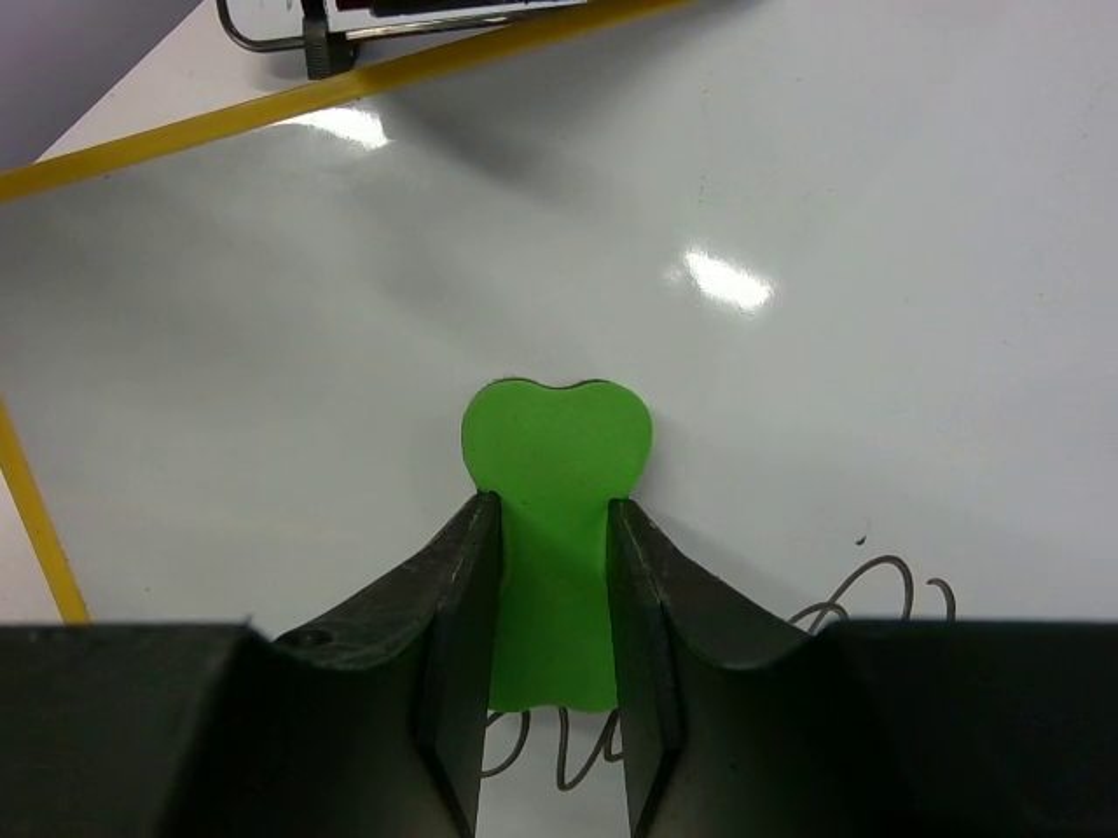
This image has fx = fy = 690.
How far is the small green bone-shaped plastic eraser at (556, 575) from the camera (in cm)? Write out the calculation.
Real size ≈ 6.6 cm
Opposite edges: (556, 388), (556, 704)
Size in the image = 704 − 388 = 316 px
Depth = focal length × real size ÷ size in the image = 690 × 6.6 ÷ 316 = 14.4 cm
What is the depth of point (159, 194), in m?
0.170
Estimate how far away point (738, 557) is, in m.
0.174
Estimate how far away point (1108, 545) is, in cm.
16.3
